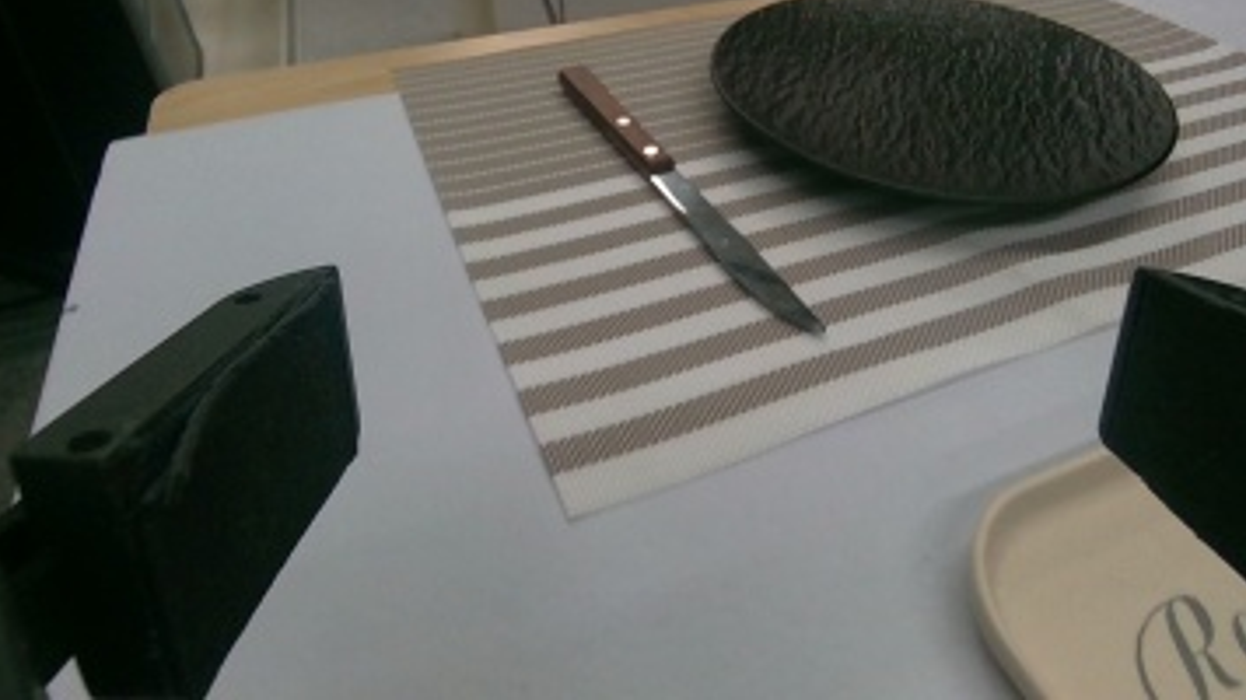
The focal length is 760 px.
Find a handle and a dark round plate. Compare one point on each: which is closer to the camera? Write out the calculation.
Handle: at (645, 152), depth ≈ 32.8 cm
Dark round plate: at (939, 96), depth ≈ 37.2 cm
Compare the depths: 32.8 < 37.2
Closer: handle
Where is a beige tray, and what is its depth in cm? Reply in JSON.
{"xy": [1118, 614], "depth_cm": 18.4}
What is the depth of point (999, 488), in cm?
21.4
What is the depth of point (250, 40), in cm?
209.4
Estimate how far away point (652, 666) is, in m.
0.177
